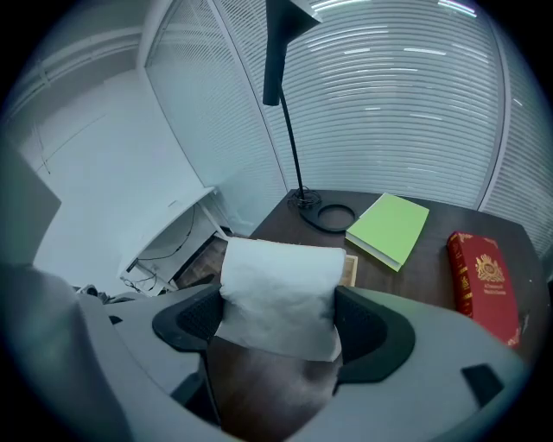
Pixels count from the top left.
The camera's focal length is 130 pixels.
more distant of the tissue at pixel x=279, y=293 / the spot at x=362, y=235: The spot at x=362, y=235.
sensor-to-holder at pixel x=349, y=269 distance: 21.4 cm.
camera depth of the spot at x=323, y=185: 65.7 cm.
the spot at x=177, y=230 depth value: 118.5 cm.
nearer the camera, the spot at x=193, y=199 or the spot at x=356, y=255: The spot at x=356, y=255.
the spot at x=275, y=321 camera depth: 7.4 cm.
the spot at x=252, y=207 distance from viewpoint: 116.0 cm.
